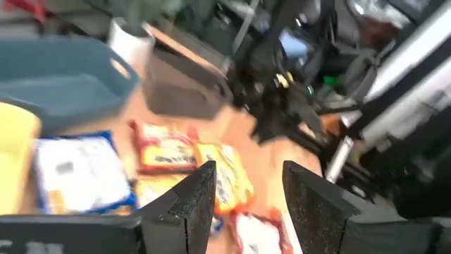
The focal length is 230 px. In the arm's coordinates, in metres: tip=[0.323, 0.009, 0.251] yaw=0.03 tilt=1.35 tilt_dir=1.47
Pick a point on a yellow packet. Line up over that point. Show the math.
Yellow packet: pixel (225, 173)
Spot straight below the gripper: below the image
Gap right in the image ≈ 0.104 m
Gap up in the image ≈ 0.224 m
Image right, in the arm's axes = (cos(yaw), sin(yaw)) = (cos(0.03), sin(0.03)) = (1.000, 0.030)
Image up, in the arm's axes = (-sin(yaw), cos(yaw)) = (-0.030, 1.000)
Move = gap right * image right + gap up * image up = 0.104 * (1.000, 0.030) + 0.224 * (-0.030, 1.000) = (0.097, 0.227) m
Target = tip + move = (0.323, 0.009) + (0.097, 0.227) = (0.420, 0.236) m
Distance to move = sqrt(0.097^2 + 0.227^2) = 0.247 m
Lined up already (within 0.02 m)? 0.247 >= 0.02, so no
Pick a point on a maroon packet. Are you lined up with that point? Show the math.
Maroon packet: pixel (165, 148)
Spot straight below the gripper: below the image
Gap right in the image ≈ -0.013 m
Gap up in the image ≈ 0.230 m
Image right, in the arm's axes = (cos(yaw), sin(yaw)) = (cos(0.03), sin(0.03)) = (1.000, 0.030)
Image up, in the arm's axes = (-sin(yaw), cos(yaw)) = (-0.030, 1.000)
Move = gap right * image right + gap up * image up = -0.013 * (1.000, 0.030) + 0.230 * (-0.030, 1.000) = (-0.020, 0.230) m
Target = tip + move = (0.323, 0.009) + (-0.020, 0.230) = (0.303, 0.239) m
Distance to move = sqrt((-0.020)^2 + 0.230^2) = 0.231 m
Lined up (within 0.02 m)? 0.231 >= 0.02, so no
